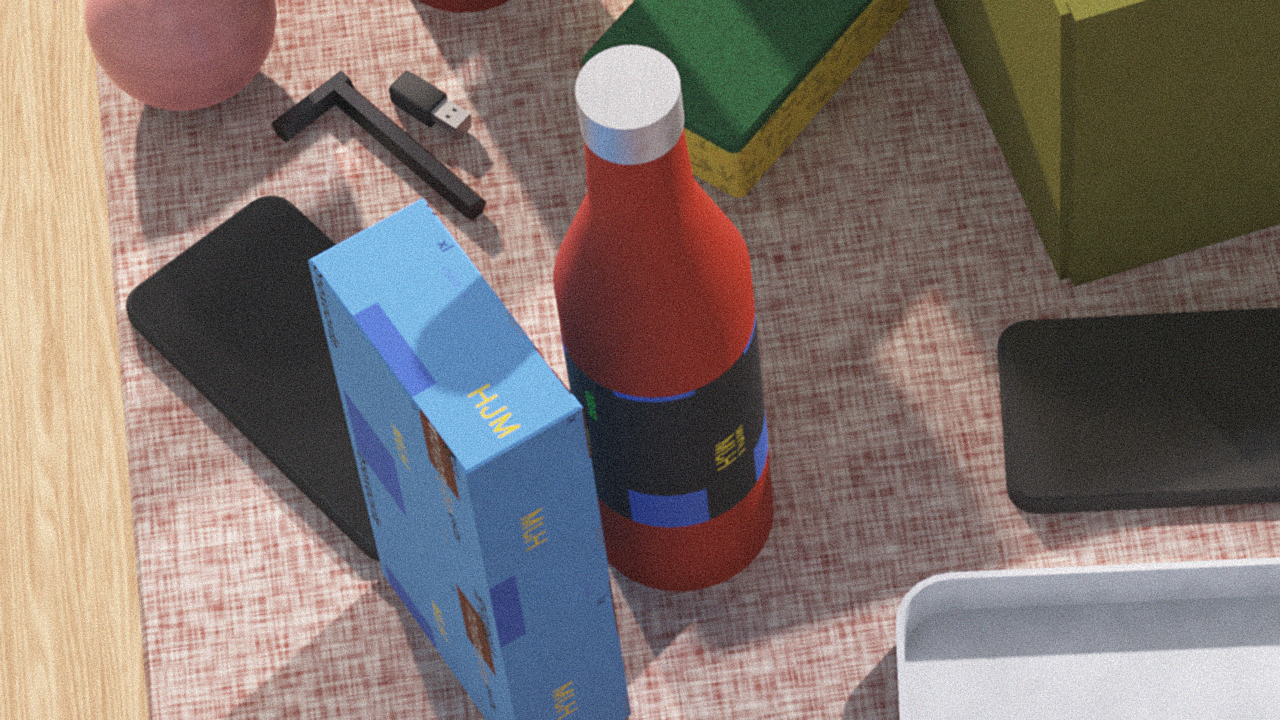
The bottle at 661,339 or the plug at 428,104, which one's closer?
the bottle
Am I right that point 109,306 is closer to the camera than the hex key at 384,134, or not? Yes or no?
no
Could you estimate how far the box at 472,473 is from the camera? Round it.
1.3m
Which is further off, point 84,61 or point 903,6?
point 84,61
How far from the camera would you say point 1016,178 is? Round it.
1.5m
